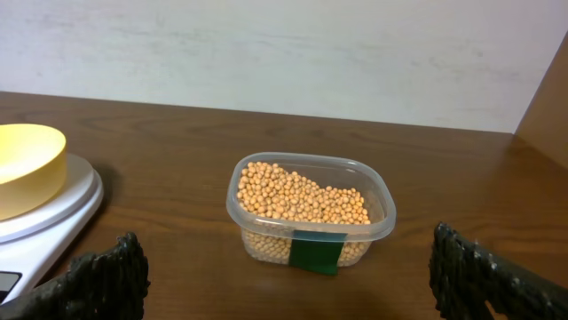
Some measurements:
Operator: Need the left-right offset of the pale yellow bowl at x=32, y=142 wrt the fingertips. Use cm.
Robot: Around 27 cm left.
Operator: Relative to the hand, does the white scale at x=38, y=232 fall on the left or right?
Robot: I'm going with left.
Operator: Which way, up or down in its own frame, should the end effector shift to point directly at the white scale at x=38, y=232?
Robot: The gripper should go down.
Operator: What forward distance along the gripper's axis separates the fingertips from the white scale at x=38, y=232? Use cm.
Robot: 14 cm.
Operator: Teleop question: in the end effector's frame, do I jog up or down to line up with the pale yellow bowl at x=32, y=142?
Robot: Move down.
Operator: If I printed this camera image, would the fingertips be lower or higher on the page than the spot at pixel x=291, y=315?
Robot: The fingertips are higher in the camera image.
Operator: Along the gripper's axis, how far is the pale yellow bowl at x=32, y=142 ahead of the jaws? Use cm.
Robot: About 21 cm, forward only.
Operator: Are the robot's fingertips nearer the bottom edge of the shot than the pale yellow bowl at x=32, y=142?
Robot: Yes.
